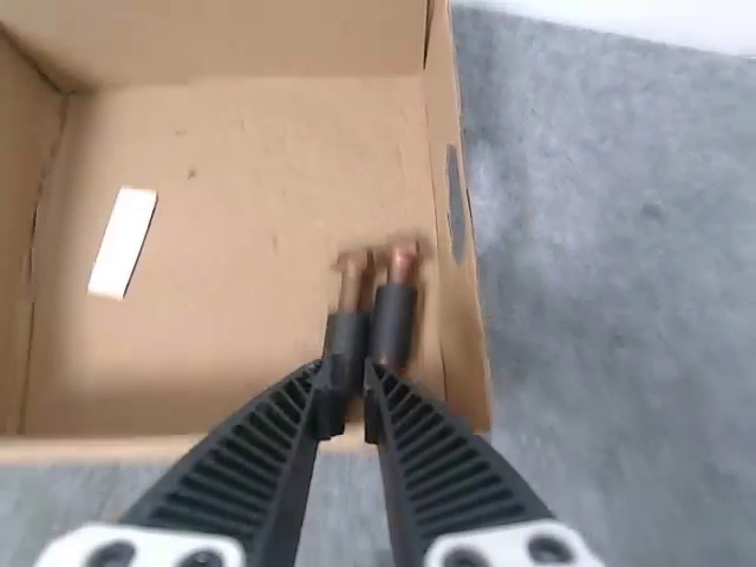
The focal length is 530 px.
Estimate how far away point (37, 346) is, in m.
0.234
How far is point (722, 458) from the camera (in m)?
0.219
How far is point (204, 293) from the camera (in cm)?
24.0
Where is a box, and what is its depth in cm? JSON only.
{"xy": [289, 126], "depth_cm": 26.3}
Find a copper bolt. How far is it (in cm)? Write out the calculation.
Pixel: (352, 265)
Endpoints: (354, 251), (354, 311)
Apparent size = 311 - 251 = 60 px
Actual size: about 2.6 cm
Distance from the camera = focal length * actual size / apparent size = 530 * 2.6 / 60 = 23.0 cm
